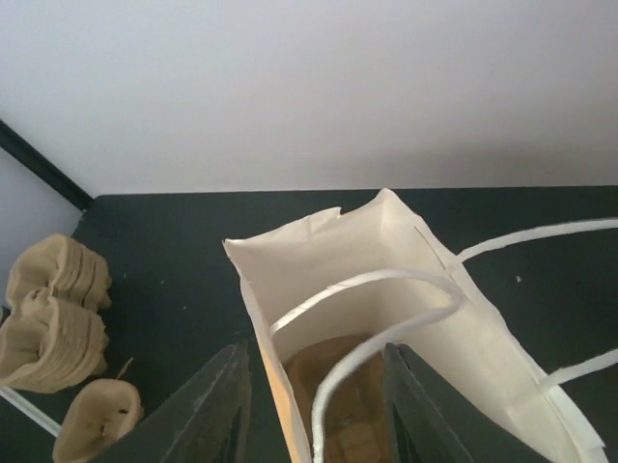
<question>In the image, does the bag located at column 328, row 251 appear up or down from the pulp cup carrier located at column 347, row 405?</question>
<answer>up</answer>
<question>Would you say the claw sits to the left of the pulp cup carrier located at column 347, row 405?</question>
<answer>yes</answer>
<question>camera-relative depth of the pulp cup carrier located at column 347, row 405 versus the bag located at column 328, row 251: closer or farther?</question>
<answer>farther</answer>
